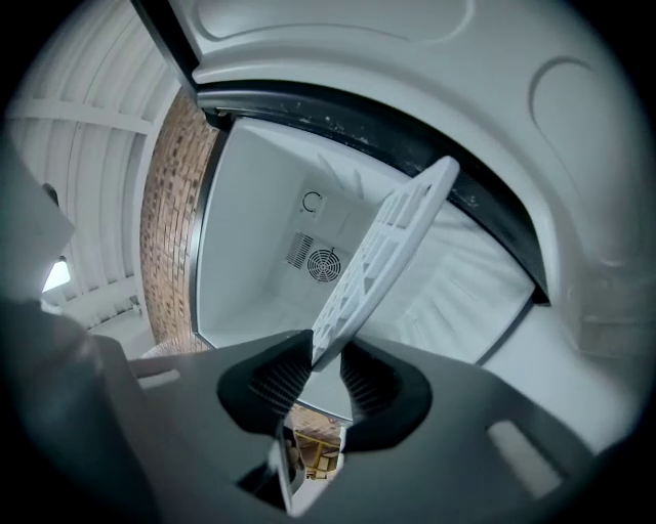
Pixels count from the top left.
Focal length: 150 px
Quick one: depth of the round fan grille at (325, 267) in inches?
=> 14.1
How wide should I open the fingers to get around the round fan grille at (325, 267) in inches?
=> 3.2
